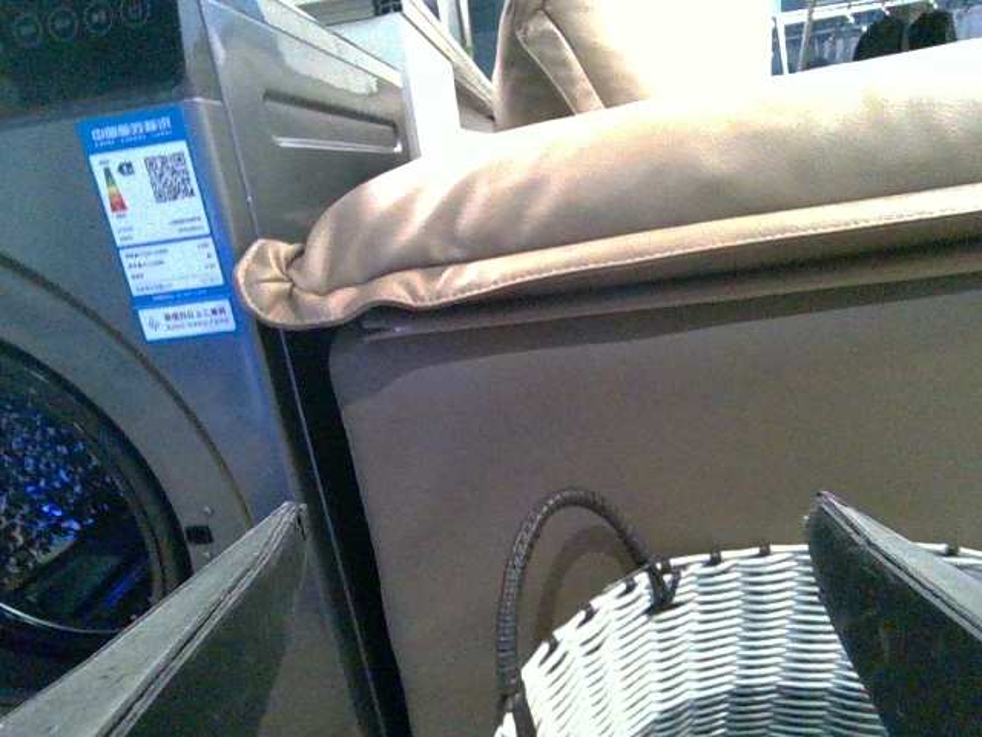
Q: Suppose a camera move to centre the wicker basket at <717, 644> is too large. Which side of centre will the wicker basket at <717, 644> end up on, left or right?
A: left
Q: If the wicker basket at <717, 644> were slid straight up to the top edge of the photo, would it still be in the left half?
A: no
